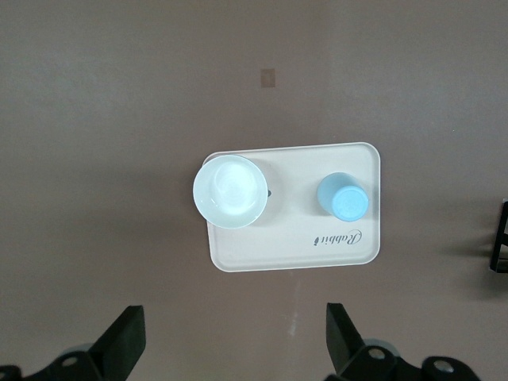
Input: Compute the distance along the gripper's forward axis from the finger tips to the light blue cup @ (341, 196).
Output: 29.1 centimeters
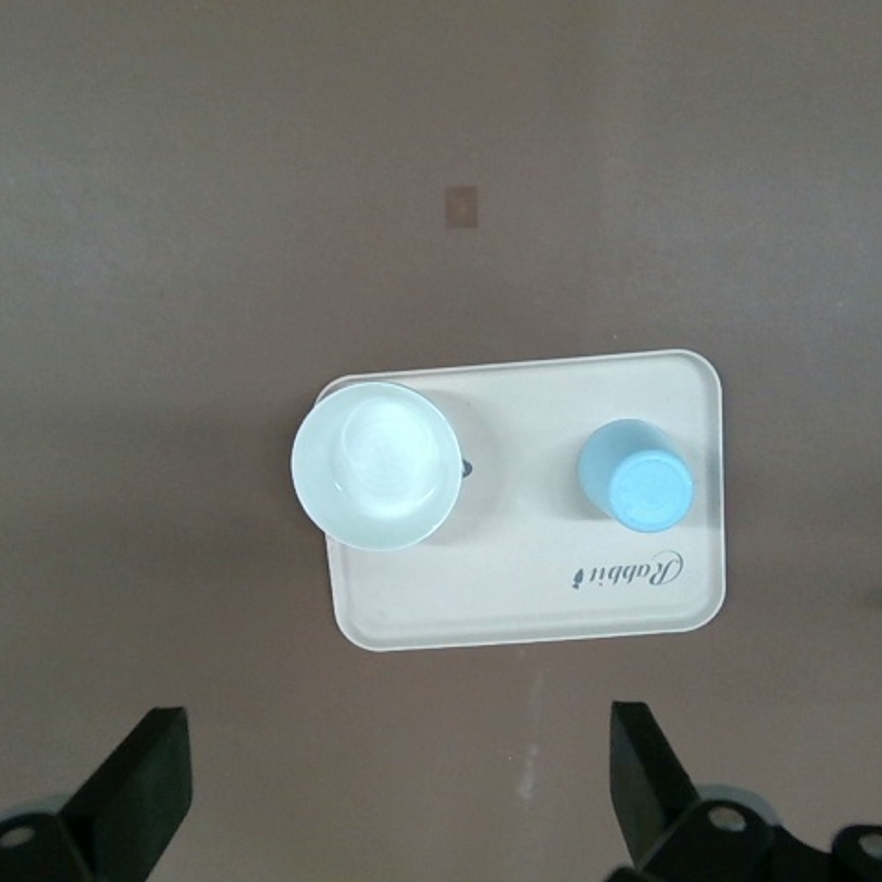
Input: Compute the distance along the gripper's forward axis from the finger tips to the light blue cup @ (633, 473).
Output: 28.7 centimeters
